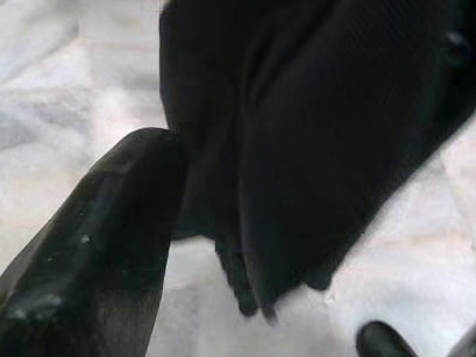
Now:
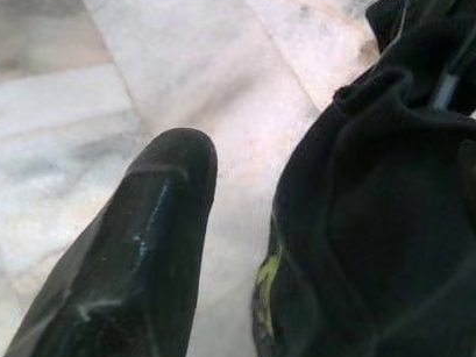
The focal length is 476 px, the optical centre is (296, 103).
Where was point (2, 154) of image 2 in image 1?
[124, 59]
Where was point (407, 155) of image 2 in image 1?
moved
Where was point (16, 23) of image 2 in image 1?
out of view
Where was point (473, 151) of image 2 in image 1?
on the gripper
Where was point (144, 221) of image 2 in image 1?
on the gripper
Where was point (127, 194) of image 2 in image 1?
on the gripper
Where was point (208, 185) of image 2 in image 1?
on the gripper
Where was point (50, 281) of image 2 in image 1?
on the gripper
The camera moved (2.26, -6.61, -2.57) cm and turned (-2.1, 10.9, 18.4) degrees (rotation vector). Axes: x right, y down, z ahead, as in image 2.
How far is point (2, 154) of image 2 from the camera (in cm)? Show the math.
Match in image 1: (124, 59)
Lens distortion: small
Without the rotation = (124, 59) rotated by (2.1, -10.9, -18.4) degrees = (5, 114)
Parallax in y = 114 − 154 = -40 px
Pixels from centre = 114 − 103 = 11 px
Depth = (focal length × move down − pixels from centre × move ahead) ÷ parallax = (476 × (-6.61) − 11 × (-2.57)) ÷ (-40) = (-3146.36 − (-28.27)) ÷ (-40) = -3118.09 ÷ (-40) = 78.0 cm
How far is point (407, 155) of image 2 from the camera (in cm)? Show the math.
Match in image 1: it moved, so can't triangulate
Depth by eye ≈ 12.4 cm
